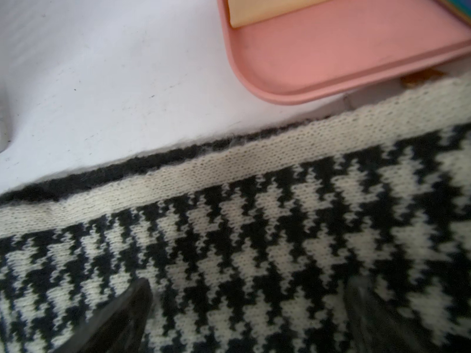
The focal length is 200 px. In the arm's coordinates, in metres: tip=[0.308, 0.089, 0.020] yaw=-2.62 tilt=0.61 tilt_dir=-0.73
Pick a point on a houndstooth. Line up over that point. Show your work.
Houndstooth: at (267, 244)
Going straight down, the gripper lands at: (246, 285)
Error right in the image: about 0.011 m
Error up in the image: about 0.019 m
Image right, in the arm's axes = (cos(yaw), sin(yaw)) = (cos(-2.62), sin(-2.62)) = (-0.867, -0.498)
Image up, in the arm's axes = (-sin(yaw), cos(yaw)) = (0.498, -0.867)
Move = error right * image right + error up * image up = 0.011 * (-0.867, -0.498) + 0.019 * (0.498, -0.867) = (0.000, -0.022) m
Goal = tip + move = (0.308, 0.089) + (0.000, -0.022) = (0.308, 0.067) m
Length of the move = sqrt(0.000^2 + (-0.022)^2) = 0.022 m
Already lined up (within 0.02 m)? 0.022 >= 0.02, so no
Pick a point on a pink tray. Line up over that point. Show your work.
Pink tray: at (298, 61)
Going straight down, the gripper lands at: (246, 285)
Error right in the image: about 0.027 m
Error up in the image: about 0.110 m
Image right, in the arm's axes = (cos(yaw), sin(yaw)) = (cos(-2.62), sin(-2.62)) = (-0.867, -0.498)
Image up, in the arm's axes = (-sin(yaw), cos(yaw)) = (0.498, -0.867)
Move = error right * image right + error up * image up = 0.027 * (-0.867, -0.498) + 0.110 * (0.498, -0.867) = (0.031, -0.109) m
Goal = tip + move = (0.308, 0.089) + (0.031, -0.109) = (0.339, -0.020) m
Length of the move = sqrt(0.031^2 + (-0.109)^2) = 0.113 m
Already lined up (within 0.02 m)? 0.113 >= 0.02, so no
